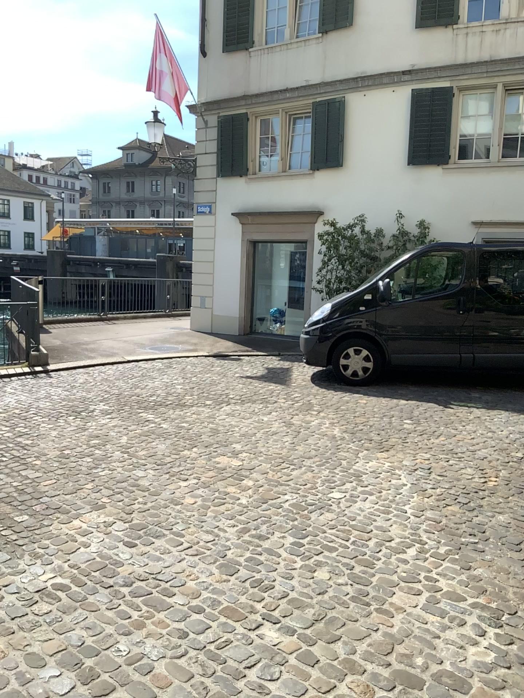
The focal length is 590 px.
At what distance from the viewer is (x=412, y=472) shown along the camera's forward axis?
4367mm

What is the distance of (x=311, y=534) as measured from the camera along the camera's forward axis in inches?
130

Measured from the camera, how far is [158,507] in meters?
3.63

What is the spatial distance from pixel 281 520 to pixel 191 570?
2.46 ft

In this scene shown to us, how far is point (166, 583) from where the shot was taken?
2.75 m

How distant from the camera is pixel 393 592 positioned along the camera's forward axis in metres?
2.72

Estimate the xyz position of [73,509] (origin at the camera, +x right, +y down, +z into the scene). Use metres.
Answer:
(-1.15, 0.99, 3.55)

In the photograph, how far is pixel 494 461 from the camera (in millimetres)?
4684

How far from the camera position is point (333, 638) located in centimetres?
237

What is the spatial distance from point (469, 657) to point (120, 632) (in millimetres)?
1382

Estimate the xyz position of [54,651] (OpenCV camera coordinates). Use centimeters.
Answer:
(-81, 118, 226)

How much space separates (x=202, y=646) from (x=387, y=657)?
0.72 metres

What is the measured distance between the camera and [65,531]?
3273 mm

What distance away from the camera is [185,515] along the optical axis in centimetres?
353

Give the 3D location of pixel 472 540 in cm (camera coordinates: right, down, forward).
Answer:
(118, 109, 331)
